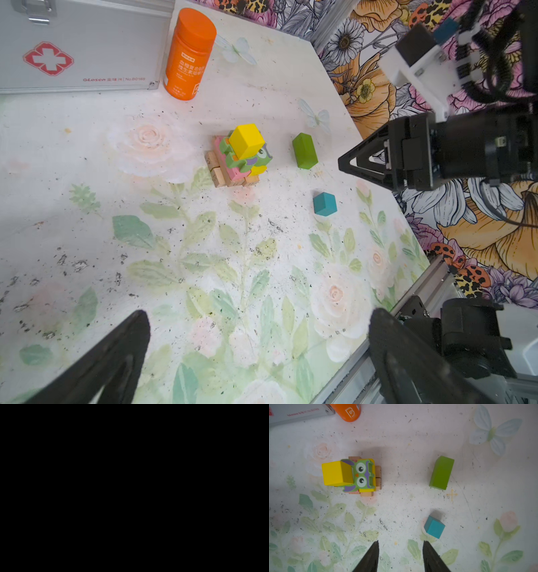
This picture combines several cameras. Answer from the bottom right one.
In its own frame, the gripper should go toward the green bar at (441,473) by 85 mm right and 35 mm up.
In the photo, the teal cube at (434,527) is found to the right of the gripper.
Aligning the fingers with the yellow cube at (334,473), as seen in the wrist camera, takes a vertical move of 49 mm up.
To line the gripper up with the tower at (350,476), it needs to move 81 mm left.
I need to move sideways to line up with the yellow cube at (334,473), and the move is 94 mm left.
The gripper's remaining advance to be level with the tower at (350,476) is 90 mm.
